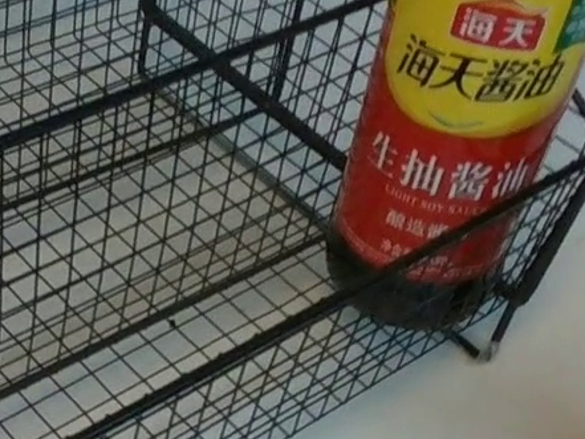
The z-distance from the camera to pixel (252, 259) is 21 inches.
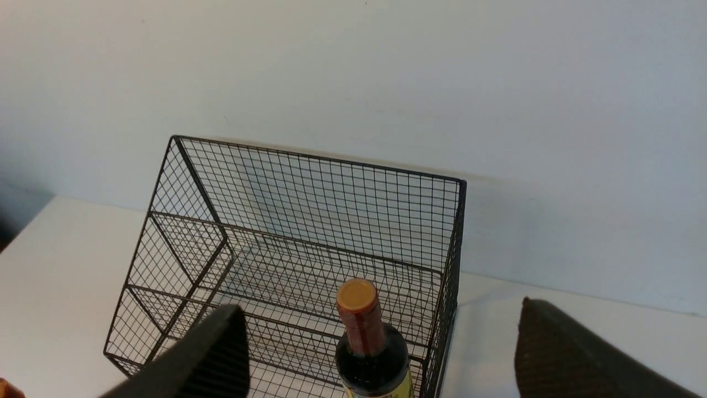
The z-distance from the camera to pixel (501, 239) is 26 inches.
